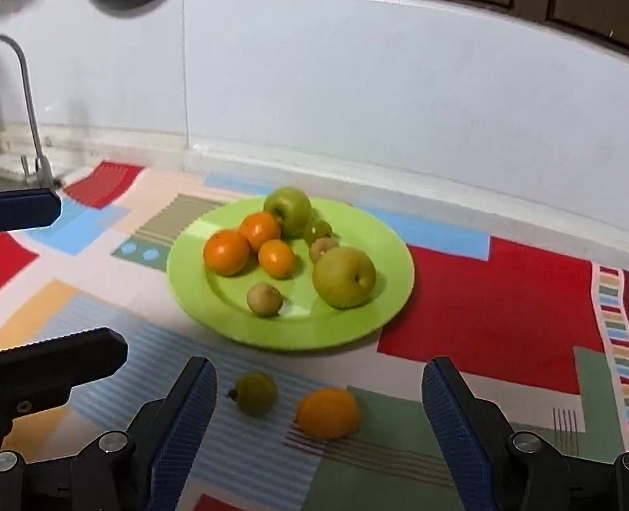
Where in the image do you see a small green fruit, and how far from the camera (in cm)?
[255, 394], 23.5 cm

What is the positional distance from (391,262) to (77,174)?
487mm

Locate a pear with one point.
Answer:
(345, 277)

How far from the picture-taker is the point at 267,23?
38.0 cm

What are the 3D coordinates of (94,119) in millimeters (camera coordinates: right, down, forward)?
(-340, -209, 527)

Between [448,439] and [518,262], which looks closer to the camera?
[448,439]

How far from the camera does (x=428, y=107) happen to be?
38.1 centimetres

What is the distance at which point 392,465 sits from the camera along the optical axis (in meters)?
0.218

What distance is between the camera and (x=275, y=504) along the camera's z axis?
0.195 meters

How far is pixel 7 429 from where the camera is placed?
75mm

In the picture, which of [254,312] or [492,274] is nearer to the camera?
[254,312]

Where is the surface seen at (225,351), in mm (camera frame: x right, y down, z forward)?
(-66, 71, 287)

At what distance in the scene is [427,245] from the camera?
0.405 metres

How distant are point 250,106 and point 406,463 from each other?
1.315ft

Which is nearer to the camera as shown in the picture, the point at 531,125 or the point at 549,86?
the point at 549,86

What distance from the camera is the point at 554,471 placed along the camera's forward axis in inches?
2.44

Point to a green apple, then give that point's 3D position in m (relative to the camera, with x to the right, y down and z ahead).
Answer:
[288, 209], at (-0.025, -0.044, 0.381)

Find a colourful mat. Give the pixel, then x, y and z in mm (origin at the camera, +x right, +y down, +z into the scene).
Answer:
(475, 314), at (141, 52, 329)

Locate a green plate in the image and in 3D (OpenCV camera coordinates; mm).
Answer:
[378, 301], at (51, 37, 318)

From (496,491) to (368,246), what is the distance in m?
0.327

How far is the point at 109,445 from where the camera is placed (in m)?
0.070

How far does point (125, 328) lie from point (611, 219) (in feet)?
1.673
